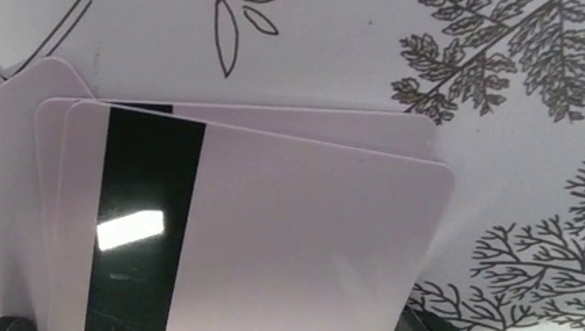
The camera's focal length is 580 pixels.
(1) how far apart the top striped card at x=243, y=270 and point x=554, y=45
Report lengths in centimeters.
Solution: Around 5.2 cm.
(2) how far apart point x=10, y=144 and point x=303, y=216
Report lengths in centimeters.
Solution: Around 4.3 cm.
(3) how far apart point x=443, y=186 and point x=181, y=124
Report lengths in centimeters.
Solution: Around 3.8 cm.
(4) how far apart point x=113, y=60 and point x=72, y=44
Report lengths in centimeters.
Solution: Around 0.6 cm.
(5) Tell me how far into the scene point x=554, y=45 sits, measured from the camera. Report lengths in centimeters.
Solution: 7.7 cm.
